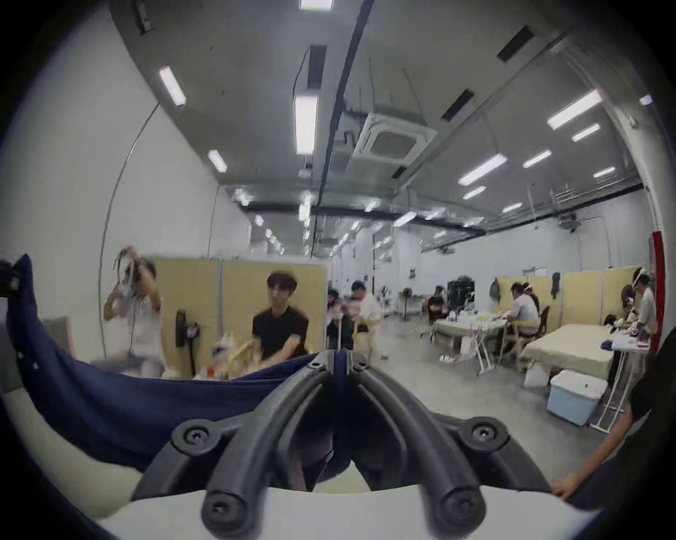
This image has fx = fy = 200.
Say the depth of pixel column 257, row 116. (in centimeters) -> roughly 376.6cm
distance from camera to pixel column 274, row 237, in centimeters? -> roughly 682.4cm
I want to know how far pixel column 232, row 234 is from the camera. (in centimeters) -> roughly 442.5cm
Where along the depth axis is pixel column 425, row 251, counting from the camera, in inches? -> roughly 307.6in
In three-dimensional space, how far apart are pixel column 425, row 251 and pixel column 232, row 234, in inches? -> roughly 278.0in
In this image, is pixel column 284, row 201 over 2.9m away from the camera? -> yes
